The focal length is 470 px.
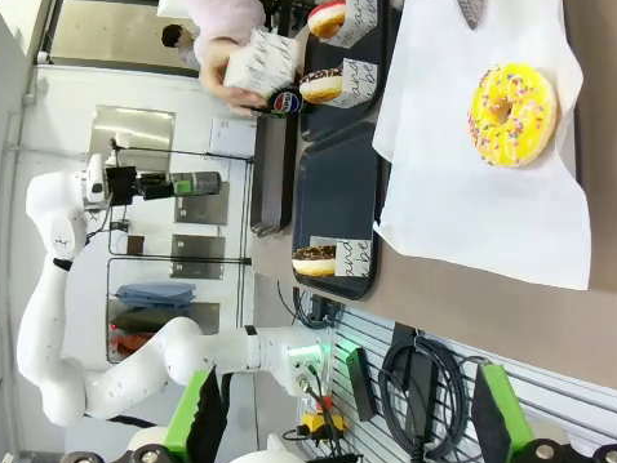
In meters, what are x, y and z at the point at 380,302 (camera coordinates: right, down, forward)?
(0.098, 0.098, 0.638)

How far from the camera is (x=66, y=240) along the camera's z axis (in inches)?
32.90

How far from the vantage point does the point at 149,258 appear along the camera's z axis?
4065 millimetres

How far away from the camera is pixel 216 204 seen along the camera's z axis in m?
4.215

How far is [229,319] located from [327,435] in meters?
3.419

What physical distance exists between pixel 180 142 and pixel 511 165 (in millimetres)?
4038

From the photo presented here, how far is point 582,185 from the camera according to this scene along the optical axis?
1.071 ft

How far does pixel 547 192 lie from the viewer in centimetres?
32.9

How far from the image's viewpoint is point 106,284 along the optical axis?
13.004ft

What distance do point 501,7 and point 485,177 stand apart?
0.168 metres

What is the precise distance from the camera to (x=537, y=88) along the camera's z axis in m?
0.324

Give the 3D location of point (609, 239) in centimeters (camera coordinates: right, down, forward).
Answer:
(22.6, 0.4, 30.5)

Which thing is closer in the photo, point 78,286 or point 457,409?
point 457,409

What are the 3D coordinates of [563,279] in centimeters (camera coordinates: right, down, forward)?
(17.5, 3.2, 29.0)

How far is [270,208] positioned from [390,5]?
576mm

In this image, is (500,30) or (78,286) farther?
(78,286)

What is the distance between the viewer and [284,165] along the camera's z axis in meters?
1.008

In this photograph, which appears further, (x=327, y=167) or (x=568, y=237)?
(x=327, y=167)

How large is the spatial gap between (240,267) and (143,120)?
1.613m

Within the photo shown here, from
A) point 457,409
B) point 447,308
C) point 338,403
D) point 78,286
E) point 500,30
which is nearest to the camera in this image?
point 500,30

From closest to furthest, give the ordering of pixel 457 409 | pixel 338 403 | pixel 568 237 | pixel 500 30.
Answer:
pixel 568 237 → pixel 500 30 → pixel 457 409 → pixel 338 403

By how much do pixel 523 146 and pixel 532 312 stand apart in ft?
0.483

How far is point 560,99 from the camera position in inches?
12.31
